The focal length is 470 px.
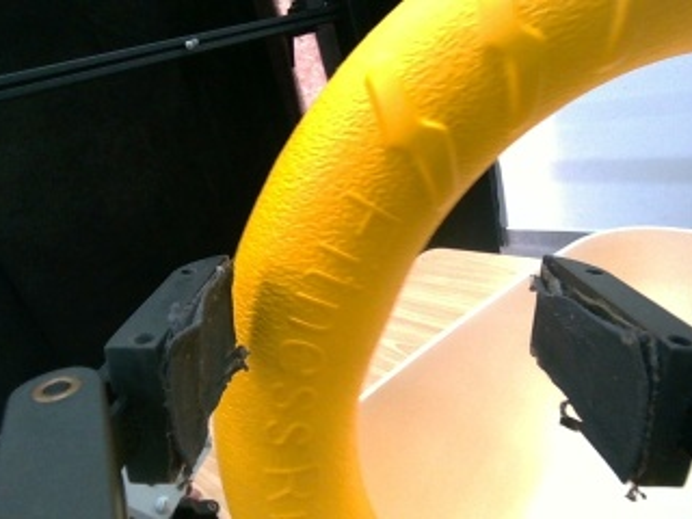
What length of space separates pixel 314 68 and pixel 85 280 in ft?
2.82

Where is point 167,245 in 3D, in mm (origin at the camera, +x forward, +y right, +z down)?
(1133, -432, -34)

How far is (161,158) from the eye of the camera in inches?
43.05

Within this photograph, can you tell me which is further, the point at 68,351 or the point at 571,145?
the point at 571,145

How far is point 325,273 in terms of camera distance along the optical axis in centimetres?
10.3

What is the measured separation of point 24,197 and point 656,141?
1.67m

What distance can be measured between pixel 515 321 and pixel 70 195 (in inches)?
39.67

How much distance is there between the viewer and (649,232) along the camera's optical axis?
0.845ft

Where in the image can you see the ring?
(370, 217)

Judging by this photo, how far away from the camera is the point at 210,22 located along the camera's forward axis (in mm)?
1141

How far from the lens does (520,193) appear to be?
1769 mm

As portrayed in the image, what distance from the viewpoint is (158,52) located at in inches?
38.55

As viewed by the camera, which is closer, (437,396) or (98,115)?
(437,396)

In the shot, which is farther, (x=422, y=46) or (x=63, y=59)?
(x=63, y=59)

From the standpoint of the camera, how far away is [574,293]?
90 mm

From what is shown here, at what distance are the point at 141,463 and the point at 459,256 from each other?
0.58 metres

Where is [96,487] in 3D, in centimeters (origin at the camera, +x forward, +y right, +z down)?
(5.1, -2.7, 2.5)

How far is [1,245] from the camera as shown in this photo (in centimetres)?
91.4
